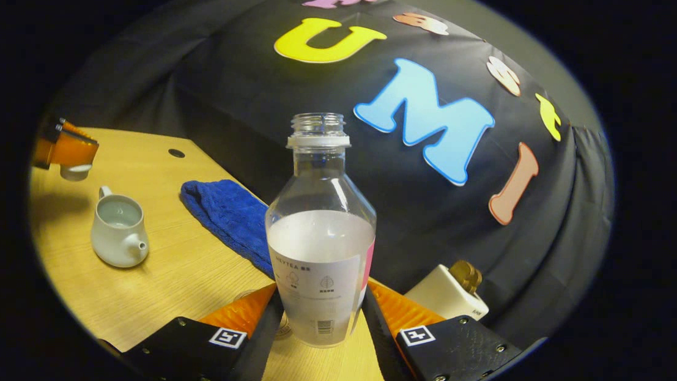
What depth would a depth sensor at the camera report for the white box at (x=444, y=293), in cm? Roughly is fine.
Roughly 32 centimeters
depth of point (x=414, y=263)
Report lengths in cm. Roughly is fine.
Roughly 50 centimeters
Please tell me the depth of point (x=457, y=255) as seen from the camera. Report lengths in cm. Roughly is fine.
Roughly 48 centimeters
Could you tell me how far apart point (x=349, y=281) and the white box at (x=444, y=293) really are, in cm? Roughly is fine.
Roughly 38 centimeters
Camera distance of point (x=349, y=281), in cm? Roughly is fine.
Roughly 8 centimeters
